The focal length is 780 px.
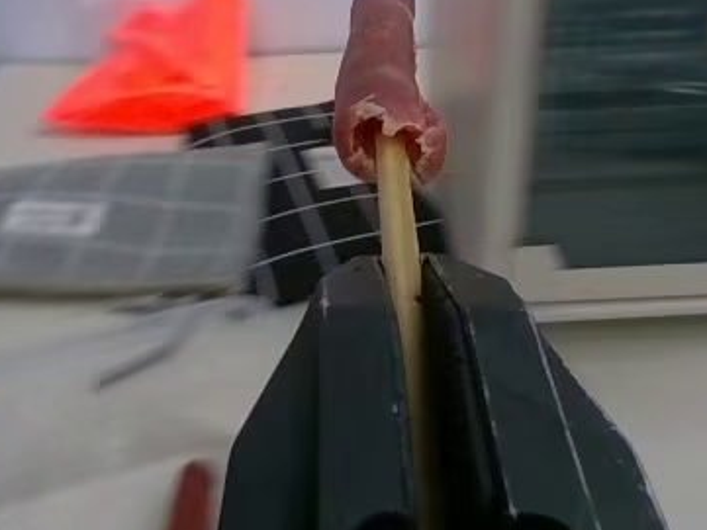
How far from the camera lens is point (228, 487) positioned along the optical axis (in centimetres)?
6.5

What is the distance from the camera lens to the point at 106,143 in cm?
59.7

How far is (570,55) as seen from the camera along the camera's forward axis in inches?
11.49

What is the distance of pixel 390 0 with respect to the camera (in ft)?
0.508

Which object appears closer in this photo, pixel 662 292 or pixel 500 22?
pixel 500 22

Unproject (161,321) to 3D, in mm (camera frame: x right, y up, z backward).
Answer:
(-100, -29, -402)

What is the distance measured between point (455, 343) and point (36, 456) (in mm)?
294

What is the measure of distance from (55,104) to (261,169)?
0.249m

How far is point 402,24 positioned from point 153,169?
0.374 metres

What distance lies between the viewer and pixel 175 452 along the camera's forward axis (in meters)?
0.321

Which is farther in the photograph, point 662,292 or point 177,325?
point 177,325

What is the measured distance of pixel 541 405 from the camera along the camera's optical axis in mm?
67

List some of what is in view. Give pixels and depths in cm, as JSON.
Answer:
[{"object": "thin pale wooden skewer", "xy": [398, 233], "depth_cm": 9.8}, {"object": "small dull reddish-brown sausage", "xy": [386, 79], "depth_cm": 12.2}]

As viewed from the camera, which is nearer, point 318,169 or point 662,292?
point 662,292

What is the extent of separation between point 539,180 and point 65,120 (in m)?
0.426

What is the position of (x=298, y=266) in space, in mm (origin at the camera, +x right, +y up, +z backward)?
(-30, -1, -417)

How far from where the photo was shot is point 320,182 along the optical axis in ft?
1.579

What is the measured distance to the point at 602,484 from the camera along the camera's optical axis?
6.2cm
